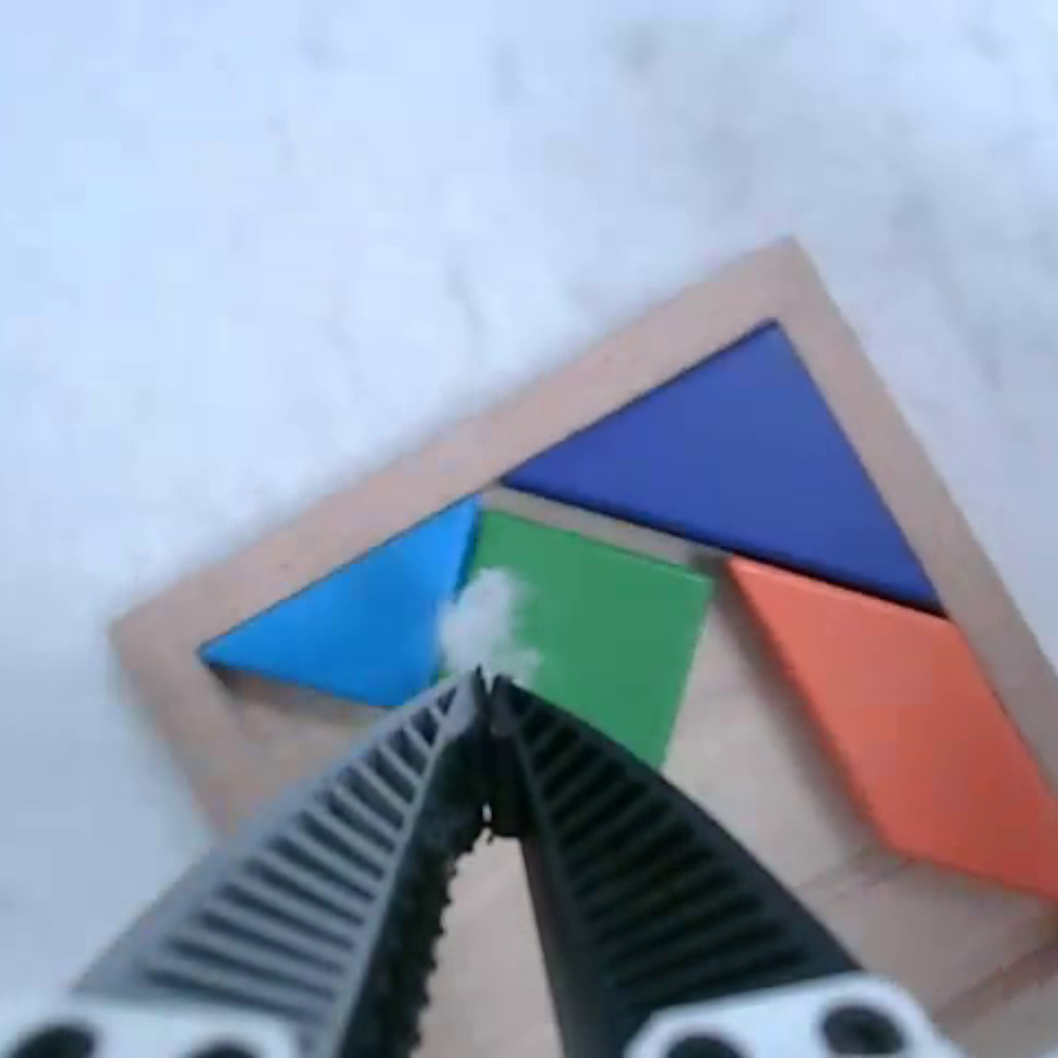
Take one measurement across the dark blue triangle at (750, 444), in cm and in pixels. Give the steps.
Physical span ≈ 3.3 cm
Endpoints: (721, 548), (783, 332)
Span in pixels = √((783 - 721)² + (548 - 332)²) = 225 px
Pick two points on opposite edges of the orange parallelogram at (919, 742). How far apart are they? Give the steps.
Physical span ≈ 2.5 cm
Endpoints: (849, 784), (998, 697)
Span in pixels = √((998 - 849)² + (784 - 697)²) = 173 px
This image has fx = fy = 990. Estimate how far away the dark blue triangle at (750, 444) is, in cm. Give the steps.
Depth = focal length · physical span / span in pixels = 990 · 3.3 / 225 = 14.5 cm
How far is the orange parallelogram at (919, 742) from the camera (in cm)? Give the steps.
Depth = focal length · physical span / span in pixels = 990 · 2.5 / 173 = 14.3 cm
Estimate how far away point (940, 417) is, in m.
0.15
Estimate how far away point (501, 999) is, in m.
0.15
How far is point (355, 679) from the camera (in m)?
0.14
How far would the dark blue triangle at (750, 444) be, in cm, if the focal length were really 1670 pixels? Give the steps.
Depth = focal length · physical span / span in pixels = 1670 · 3.3 / 225 = 24.5 cm
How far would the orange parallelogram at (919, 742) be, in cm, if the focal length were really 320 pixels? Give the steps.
Depth = focal length · physical span / span in pixels = 320 · 2.5 / 173 = 4.6 cm
